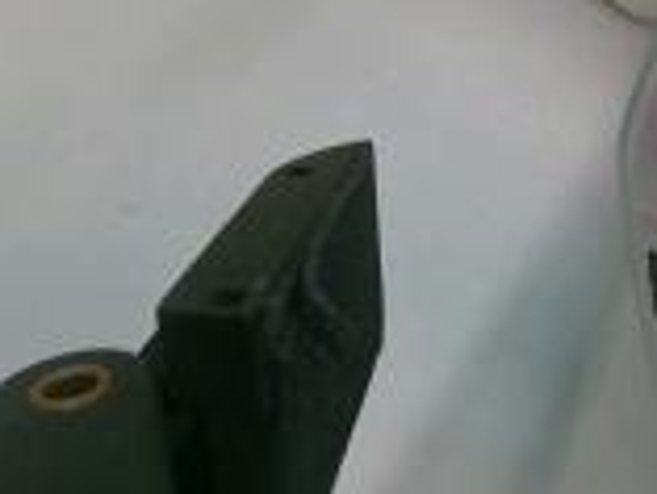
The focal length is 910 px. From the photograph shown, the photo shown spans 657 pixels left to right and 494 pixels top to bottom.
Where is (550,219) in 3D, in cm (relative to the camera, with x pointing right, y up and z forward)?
(7.1, 0.8, 28.4)

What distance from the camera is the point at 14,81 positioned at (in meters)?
0.262

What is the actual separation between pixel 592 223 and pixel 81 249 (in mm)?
150

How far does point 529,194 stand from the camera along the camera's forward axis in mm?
286

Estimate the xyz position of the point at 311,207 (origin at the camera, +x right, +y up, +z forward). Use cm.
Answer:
(-0.1, 0.4, 9.0)

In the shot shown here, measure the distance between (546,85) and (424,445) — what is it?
140mm

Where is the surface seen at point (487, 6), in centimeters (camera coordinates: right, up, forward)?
(5.7, 8.7, 32.3)

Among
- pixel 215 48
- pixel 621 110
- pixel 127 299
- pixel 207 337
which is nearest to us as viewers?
pixel 207 337

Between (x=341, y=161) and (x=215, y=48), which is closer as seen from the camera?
(x=341, y=161)

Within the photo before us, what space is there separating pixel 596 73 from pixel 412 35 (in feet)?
0.232

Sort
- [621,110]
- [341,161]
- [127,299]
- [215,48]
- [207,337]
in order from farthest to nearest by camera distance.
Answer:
[621,110]
[215,48]
[127,299]
[341,161]
[207,337]

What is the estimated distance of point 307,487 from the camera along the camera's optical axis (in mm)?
83

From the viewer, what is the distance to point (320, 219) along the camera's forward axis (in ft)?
0.288

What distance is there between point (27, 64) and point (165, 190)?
5.0 centimetres

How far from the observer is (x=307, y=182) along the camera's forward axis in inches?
3.80

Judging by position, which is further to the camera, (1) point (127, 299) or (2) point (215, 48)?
(2) point (215, 48)

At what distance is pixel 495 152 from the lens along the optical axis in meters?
0.292

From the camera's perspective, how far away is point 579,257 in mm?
280

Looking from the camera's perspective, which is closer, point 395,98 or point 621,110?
point 395,98

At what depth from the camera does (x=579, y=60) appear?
321 millimetres

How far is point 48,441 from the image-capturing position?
0.071 meters

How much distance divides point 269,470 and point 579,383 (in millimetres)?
198

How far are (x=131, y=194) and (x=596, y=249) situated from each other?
13.8 centimetres
